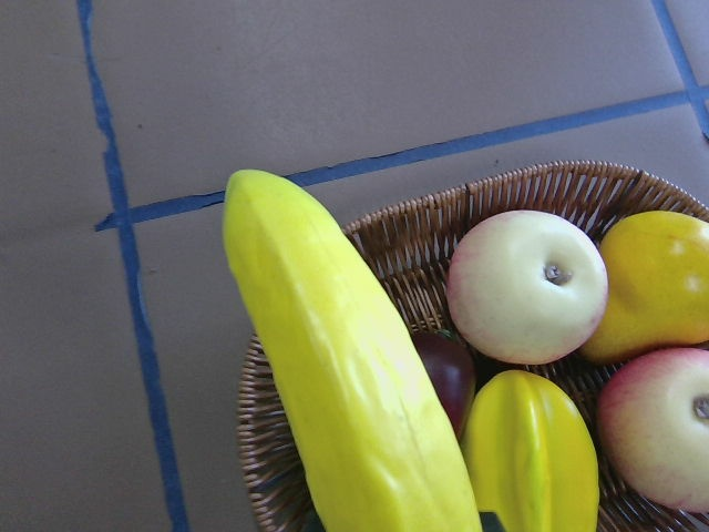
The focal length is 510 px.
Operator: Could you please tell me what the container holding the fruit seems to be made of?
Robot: It seems to be made of woven wicker.
Operator: Guess how far the yellow fruit at (653, 287) is from the lens. Use centimeters.
Robot: 26.3 cm
Operator: Depth estimate for the surface at (414, 174), please. Use centimeters.
Robot: 33.9 cm
Operator: which one closer to camera, the surface at (228, 81) or the basket at (421, 221)?
Robot: the basket at (421, 221)
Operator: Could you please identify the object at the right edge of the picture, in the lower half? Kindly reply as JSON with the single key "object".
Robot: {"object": "apple"}
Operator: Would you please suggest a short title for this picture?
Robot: Fruit in a Wicker Basket
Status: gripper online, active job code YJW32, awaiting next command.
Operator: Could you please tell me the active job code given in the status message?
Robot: The active job code is YJW32.
